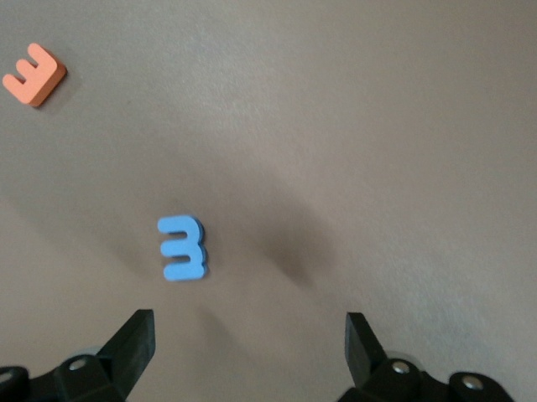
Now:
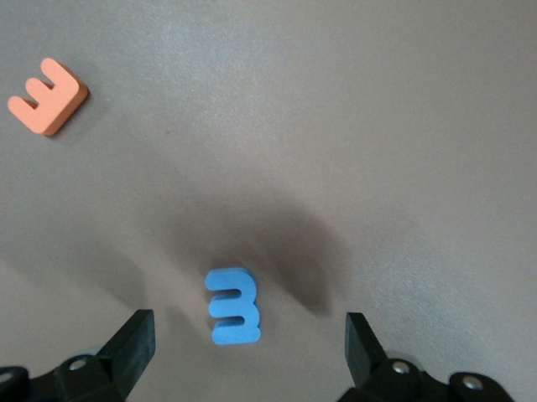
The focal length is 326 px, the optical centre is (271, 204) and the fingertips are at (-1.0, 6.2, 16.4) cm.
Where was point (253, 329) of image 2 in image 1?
[198, 267]
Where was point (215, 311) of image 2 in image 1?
[165, 250]
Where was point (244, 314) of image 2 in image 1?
[190, 253]
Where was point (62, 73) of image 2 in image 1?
[44, 55]
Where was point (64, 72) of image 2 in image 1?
[46, 54]
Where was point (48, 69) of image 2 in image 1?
[33, 52]
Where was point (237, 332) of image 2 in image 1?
[184, 269]
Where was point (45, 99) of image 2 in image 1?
[31, 76]
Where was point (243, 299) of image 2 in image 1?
[189, 240]
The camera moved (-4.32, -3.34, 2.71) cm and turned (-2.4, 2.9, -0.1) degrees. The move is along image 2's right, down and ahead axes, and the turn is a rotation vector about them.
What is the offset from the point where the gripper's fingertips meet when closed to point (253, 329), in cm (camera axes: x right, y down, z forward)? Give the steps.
In image 1: (198, 267)
Lens distortion: small
With the camera's turn undone = (198, 267) rotated by (2.4, -2.9, 0.1) degrees = (181, 254)
Disparity in y = 254 - 329 = -75 px
Pixels from centre = 254 - 204 = 50 px
Depth = (focal length * move down - pixels from centre * move ahead) / disparity = (326 * (-3.34) - 50 * 2.71) / (-75) = (-1088.84 - 135.5) / (-75) = -1224.34 / (-75) = 16.3 cm
Right of the camera = (x - centre x) * depth / focal length = (253 - 271) * 16.3 / 326 = -0.9 cm
Down from the camera = (y - centre y) * depth / focal length = (329 - 204) * 16.3 / 326 = 6.2 cm
Offset = (right, down, depth) - fingertips = (-0.9, 6.2, 16.3) - (-1.0, 6.2, 16.4) = (0.1, 0.0, -0.1) cm
Is that point where the fingertips would close? yes
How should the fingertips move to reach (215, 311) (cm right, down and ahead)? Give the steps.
In image 1: (165, 250)
Lens distortion: small
With the camera's turn undone = (165, 250) rotated by (2.4, -2.9, 0.1) degrees = (147, 237)
Disparity in y = 237 - 311 = -74 px
Pixels from centre = 237 - 204 = 33 px
Depth = (focal length * move down - pixels from centre * move ahead) / disparity = (326 * (-3.34) - 33 * 2.71) / (-74) = (-1088.84 - 89.43) / (-74) = -1178.27 / (-74) = 15.9 cm
Right of the camera = (x - centre x) * depth / focal length = (215 - 271) * 15.9 / 326 = -2.7 cm
Down from the camera = (y - centre y) * depth / focal length = (311 - 204) * 15.9 / 326 = 5.2 cm
Offset = (right, down, depth) - fingertips = (-2.7, 5.2, 15.9) - (-1.0, 6.2, 16.4) = (-1.7, -1.0, -0.5) cm
Is that point where the fingertips would close? maybe
